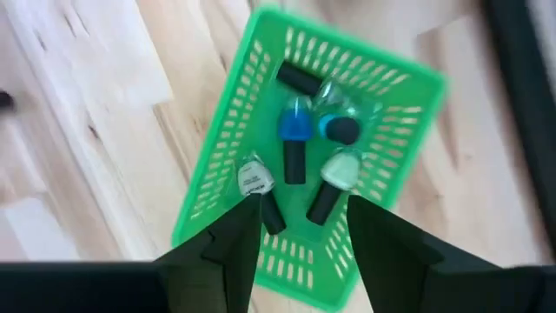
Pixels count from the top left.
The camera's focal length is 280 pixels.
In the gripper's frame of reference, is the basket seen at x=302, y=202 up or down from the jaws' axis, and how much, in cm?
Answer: down by 5 centimeters
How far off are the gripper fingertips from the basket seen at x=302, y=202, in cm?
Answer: about 11 centimeters
